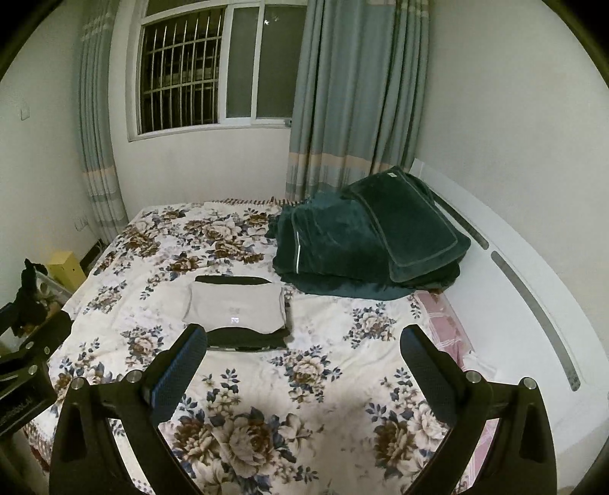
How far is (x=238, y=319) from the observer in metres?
0.626

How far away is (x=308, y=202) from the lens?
1.100m

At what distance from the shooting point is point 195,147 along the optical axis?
1408 mm

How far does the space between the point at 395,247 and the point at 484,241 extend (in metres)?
0.410

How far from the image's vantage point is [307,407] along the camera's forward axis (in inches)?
22.30

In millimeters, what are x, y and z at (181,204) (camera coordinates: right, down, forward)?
(-792, -351, 1364)

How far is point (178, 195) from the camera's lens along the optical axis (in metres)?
1.604

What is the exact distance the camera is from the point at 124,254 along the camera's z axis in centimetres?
95.1

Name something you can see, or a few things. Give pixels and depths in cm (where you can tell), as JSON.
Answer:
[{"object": "beige garment", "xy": [236, 307], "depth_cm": 64.4}, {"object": "white headboard", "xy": [514, 274]}]

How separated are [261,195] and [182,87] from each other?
1.114 m

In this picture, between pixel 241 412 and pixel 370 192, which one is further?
pixel 370 192

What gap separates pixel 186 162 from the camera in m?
1.463

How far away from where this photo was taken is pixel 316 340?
752 millimetres

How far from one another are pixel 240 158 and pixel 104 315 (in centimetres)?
128.0

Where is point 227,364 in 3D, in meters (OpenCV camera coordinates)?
(-0.232, 0.322, 0.645)

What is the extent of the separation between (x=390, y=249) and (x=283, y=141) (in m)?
1.039

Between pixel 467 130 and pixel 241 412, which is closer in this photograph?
pixel 241 412

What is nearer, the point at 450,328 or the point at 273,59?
the point at 450,328
